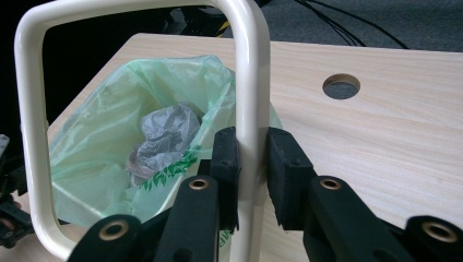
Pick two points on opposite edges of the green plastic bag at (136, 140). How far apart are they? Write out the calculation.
Physical size ≈ 19.9 cm
Edges: (69, 222), (207, 55)
Apparent size = √((207 - 69)² + (222 - 55)²) = 217 px
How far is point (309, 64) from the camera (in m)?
0.382
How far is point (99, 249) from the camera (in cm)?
5.1
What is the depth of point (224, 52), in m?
0.468
